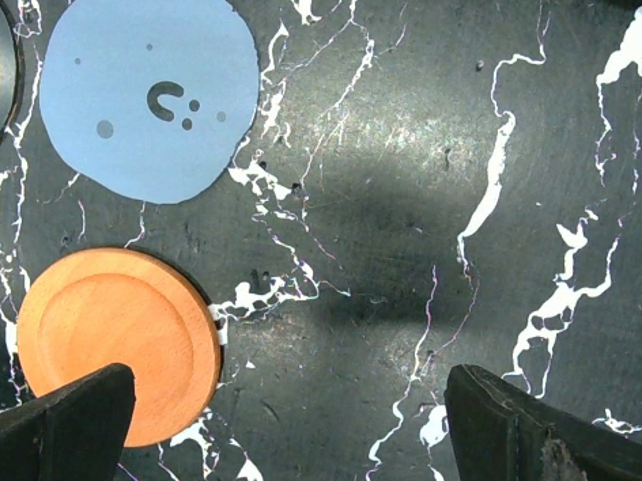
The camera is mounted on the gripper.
Query: Which direction, left or right, would a camera pan that heads away from the orange-brown coaster at pixel (x=104, y=307)?
Result: Right
Query: Would you be wrong to say the orange-brown coaster at pixel (x=104, y=307) is in neither the centre nor the left of the picture?
Result: Yes
